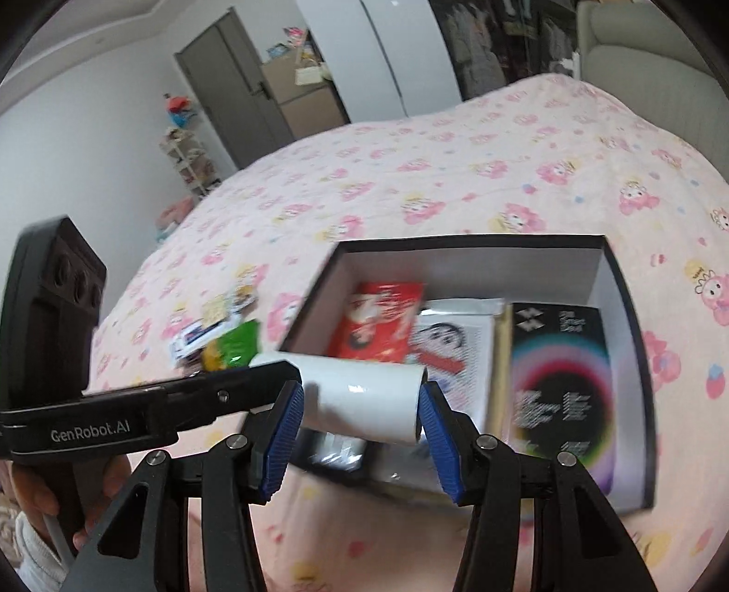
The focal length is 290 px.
The distance of the black carton at x=558, y=380 from the white roll at x=363, y=394 is about 0.19 metres.
The cartoon packet at x=451, y=343 has a depth from the camera of 0.26 metres.
The camera sees the black carton at x=558, y=380 at a depth of 0.20 metres.
